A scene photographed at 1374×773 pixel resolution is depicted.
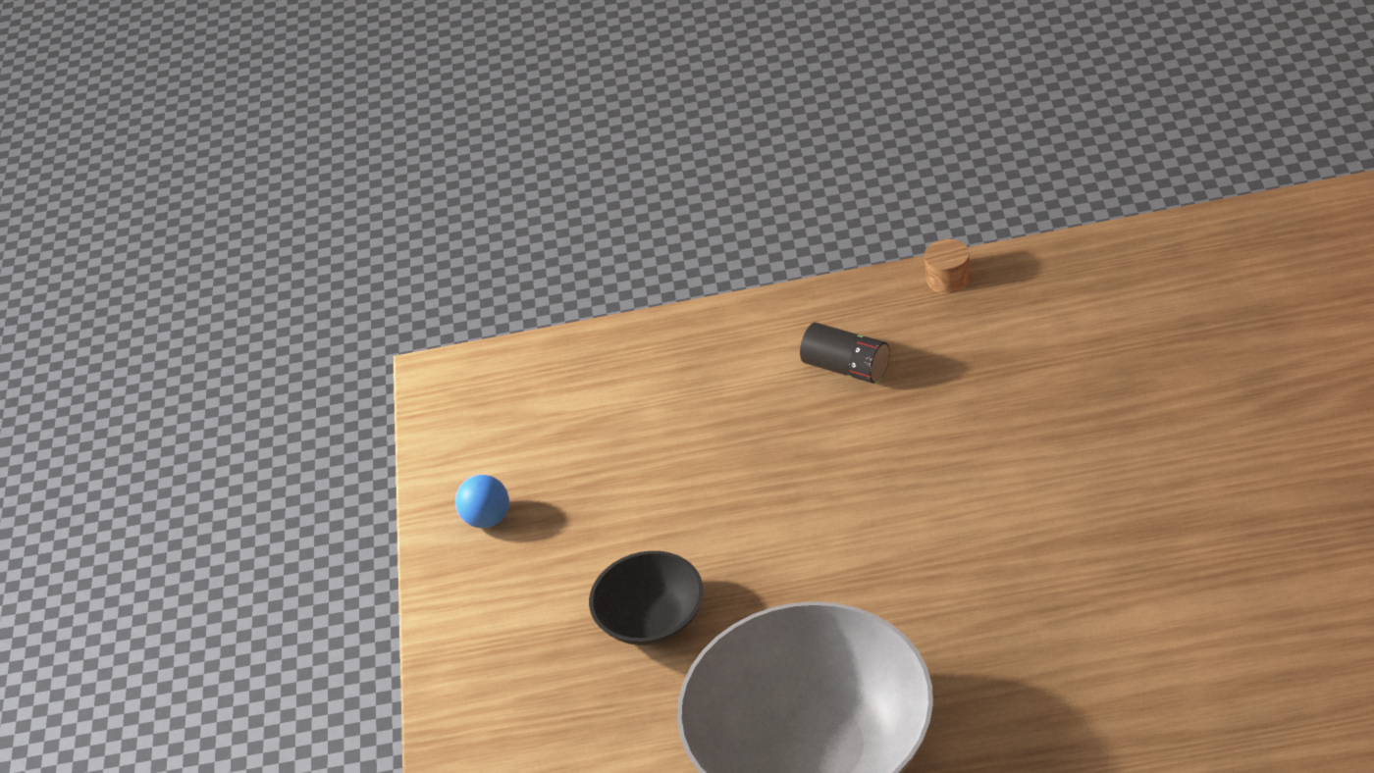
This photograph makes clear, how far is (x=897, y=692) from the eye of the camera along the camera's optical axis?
1.48 metres

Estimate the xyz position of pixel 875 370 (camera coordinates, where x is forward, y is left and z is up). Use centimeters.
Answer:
(170.0, -14.4, 1.2)

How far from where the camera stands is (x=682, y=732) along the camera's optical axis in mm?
1446

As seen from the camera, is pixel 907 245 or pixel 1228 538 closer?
pixel 1228 538

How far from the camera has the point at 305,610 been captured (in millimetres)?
2762

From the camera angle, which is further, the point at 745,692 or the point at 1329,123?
the point at 1329,123

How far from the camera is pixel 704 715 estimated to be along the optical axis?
1.48m

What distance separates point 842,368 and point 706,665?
0.31m

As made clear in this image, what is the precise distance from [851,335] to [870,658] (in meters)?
0.30

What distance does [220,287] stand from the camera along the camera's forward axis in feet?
10.57

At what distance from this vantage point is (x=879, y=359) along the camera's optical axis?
1.70 meters

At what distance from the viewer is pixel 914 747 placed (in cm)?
141.0

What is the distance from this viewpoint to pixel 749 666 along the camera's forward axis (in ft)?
4.95

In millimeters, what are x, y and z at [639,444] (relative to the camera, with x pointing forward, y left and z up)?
(1705, 36, -45)

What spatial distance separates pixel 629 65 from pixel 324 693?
1210 millimetres

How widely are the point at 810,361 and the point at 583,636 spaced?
0.959 ft
